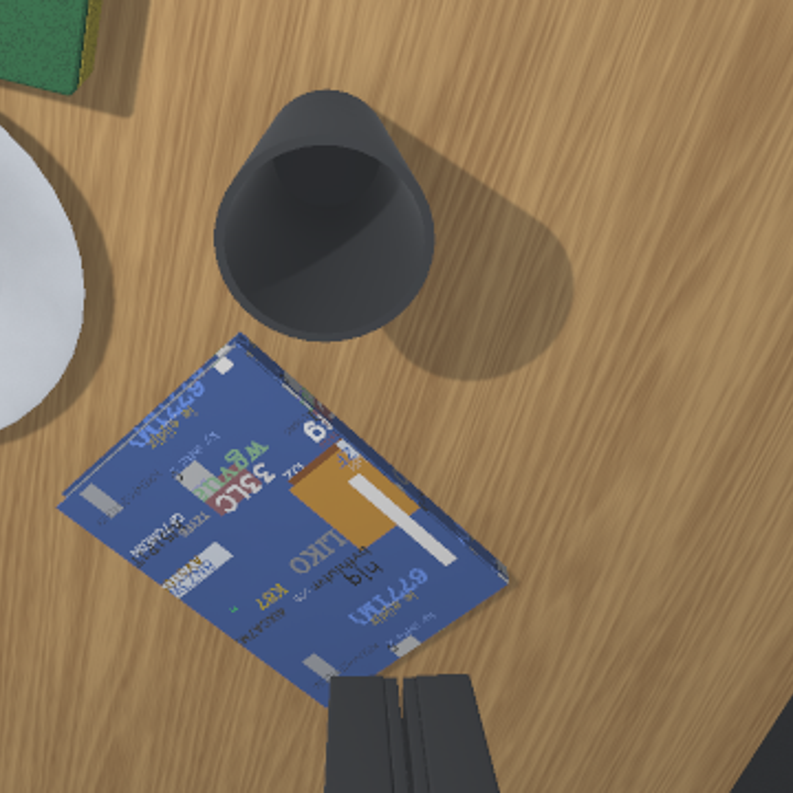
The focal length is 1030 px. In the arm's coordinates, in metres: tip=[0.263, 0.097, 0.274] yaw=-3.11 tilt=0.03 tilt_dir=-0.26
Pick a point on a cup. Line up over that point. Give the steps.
Cup: pixel (324, 223)
Going straight down, the gripper lands at: (360, 127)
Gap right in the image ≈ -0.013 m
Gap up in the image ≈ -0.032 m
Image right, in the arm's axes = (cos(yaw), sin(yaw)) = (cos(-3.11), sin(-3.11)) = (-1.000, -0.032)
Image up, in the arm's axes = (-sin(yaw), cos(yaw)) = (0.032, -1.000)
Move = gap right * image right + gap up * image up = -0.013 * (-1.000, -0.032) + (-0.032) * (0.032, -1.000) = (0.012, 0.032) m
Goal = tip + move = (0.263, 0.097) + (0.012, 0.032) = (0.275, 0.129) m
Length of the move = sqrt(0.012^2 + 0.032^2) = 0.034 m
Already lined up (within 0.02 m)? 0.034 >= 0.02, so no
